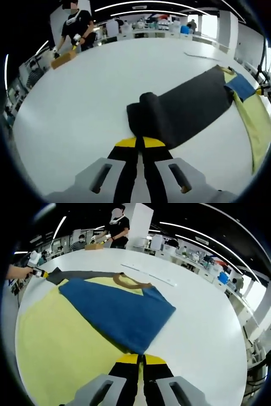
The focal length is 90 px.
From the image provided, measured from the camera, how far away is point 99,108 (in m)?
0.177

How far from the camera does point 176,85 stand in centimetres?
20.7

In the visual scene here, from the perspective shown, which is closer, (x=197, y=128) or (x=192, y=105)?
(x=197, y=128)

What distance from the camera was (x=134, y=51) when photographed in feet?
1.398

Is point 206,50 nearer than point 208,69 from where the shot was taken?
No

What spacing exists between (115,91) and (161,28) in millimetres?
5732

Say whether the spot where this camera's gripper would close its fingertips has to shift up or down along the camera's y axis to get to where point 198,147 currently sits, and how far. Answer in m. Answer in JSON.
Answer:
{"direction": "down", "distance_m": 0.024}

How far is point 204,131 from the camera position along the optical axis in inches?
4.64

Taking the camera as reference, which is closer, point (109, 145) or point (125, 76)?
point (109, 145)

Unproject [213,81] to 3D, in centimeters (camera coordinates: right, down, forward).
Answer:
(22.8, -5.6, 20.3)

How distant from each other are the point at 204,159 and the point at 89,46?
4.398 feet

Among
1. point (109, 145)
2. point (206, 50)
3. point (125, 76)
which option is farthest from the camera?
point (206, 50)

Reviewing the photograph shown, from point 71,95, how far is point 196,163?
34.3 centimetres

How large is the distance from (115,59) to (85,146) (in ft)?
1.176

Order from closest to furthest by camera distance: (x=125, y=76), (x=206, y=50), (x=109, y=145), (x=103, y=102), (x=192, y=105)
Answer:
(x=109, y=145)
(x=192, y=105)
(x=103, y=102)
(x=125, y=76)
(x=206, y=50)

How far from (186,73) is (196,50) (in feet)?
1.289

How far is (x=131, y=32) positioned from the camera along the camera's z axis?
169.0 centimetres

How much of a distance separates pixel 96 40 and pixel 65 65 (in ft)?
2.063

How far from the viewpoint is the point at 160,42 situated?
1.851 ft

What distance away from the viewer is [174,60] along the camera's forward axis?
31.1cm

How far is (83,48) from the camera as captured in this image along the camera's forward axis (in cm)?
82.7

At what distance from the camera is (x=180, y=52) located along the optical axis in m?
0.389

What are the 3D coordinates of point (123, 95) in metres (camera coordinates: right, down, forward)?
(-0.034, -0.008, 0.197)

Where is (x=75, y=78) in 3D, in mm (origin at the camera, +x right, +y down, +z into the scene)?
(-272, -92, 306)

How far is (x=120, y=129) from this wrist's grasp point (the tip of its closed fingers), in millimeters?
33

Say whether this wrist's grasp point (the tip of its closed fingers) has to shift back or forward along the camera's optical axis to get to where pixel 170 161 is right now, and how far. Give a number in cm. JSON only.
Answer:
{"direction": "back", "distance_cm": 6.8}

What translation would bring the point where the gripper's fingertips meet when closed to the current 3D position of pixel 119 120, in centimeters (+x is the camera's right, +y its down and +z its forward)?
(-3.3, -1.3, 2.9)
